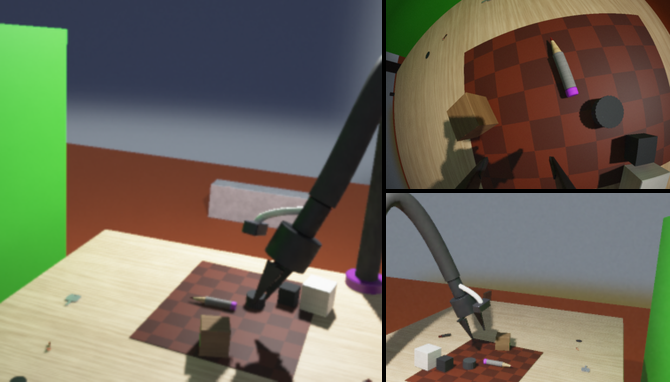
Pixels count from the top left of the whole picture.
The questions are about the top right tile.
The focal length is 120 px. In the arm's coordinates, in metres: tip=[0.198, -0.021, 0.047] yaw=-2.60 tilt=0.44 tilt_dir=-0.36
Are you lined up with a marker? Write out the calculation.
Marker: pixel (564, 70)
Where the gripper would land: (533, 144)
Gap right in the picture ≈ 0.047 m
Gap up in the picture ≈ 0.099 m
Picture right, in the arm's axes = (cos(yaw), sin(yaw)) = (cos(-2.60), sin(-2.60)) = (-0.857, -0.516)
Picture up, in the arm's axes = (-sin(yaw), cos(yaw)) = (0.516, -0.857)
Move = gap right × picture right + gap up × picture up = 0.047 × (-0.857, -0.516) + 0.099 × (0.516, -0.857) = (0.011, -0.109) m
Goal = tip + move = (0.198, -0.021) + (0.011, -0.109) = (0.209, -0.130) m
Distance to move = √(0.011² + (-0.109)²) = 0.110 m
Lined up (within 0.02 m)? 0.110 ≥ 0.02, so no
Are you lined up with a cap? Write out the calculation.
Cap: pixel (607, 112)
Where the gripper would land: (533, 144)
Gap right in the picture ≈ 0.098 m
Gap up in the picture ≈ 0.044 m
Picture right, in the arm's axes = (cos(yaw), sin(yaw)) = (cos(-2.60), sin(-2.60)) = (-0.857, -0.516)
Picture up, in the arm's axes = (-sin(yaw), cos(yaw)) = (0.516, -0.857)
Move = gap right × picture right + gap up × picture up = 0.098 × (-0.857, -0.516) + 0.044 × (0.516, -0.857) = (-0.061, -0.088) m
Goal = tip + move = (0.198, -0.021) + (-0.061, -0.088) = (0.137, -0.109) m
Distance to move = √((-0.061)² + (-0.088)²) = 0.107 m
Lined up (within 0.02 m)? 0.107 ≥ 0.02, so no
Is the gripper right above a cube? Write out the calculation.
Cube: pixel (471, 116)
Where the gripper would land: (533, 144)
Gap right in the picture ≈ -0.069 m
Gap up in the picture ≈ 0.043 m
Picture right, in the arm's axes = (cos(yaw), sin(yaw)) = (cos(-2.60), sin(-2.60)) = (-0.857, -0.516)
Picture up, in the arm's axes = (-sin(yaw), cos(yaw)) = (0.516, -0.857)
Move = gap right × picture right + gap up × picture up = -0.069 × (-0.857, -0.516) + 0.043 × (0.516, -0.857) = (0.081, -0.001) m
Goal = tip + move = (0.198, -0.021) + (0.081, -0.001) = (0.279, -0.022) m
Distance to move = √(0.081² + (-0.001)²) = 0.081 m
Lined up (within 0.02 m)? 0.081 ≥ 0.02, so no
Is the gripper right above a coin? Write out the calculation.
Coin: pixel (427, 54)
Where the gripper would land: (533, 144)
Gap right in the picture ≈ -0.337 m
Gap up in the picture ≈ 0.243 m
Picture right, in the arm's axes = (cos(yaw), sin(yaw)) = (cos(-2.60), sin(-2.60)) = (-0.857, -0.516)
Picture up, in the arm's axes = (-sin(yaw), cos(yaw)) = (0.516, -0.857)
Move = gap right × picture right + gap up × picture up = -0.337 × (-0.857, -0.516) + 0.243 × (0.516, -0.857) = (0.414, -0.034) m
Goal = tip + move = (0.198, -0.021) + (0.414, -0.034) = (0.612, -0.055) m
Distance to move = √(0.414² + (-0.034)²) = 0.415 m
Lined up (within 0.02 m)? 0.415 ≥ 0.02, so no
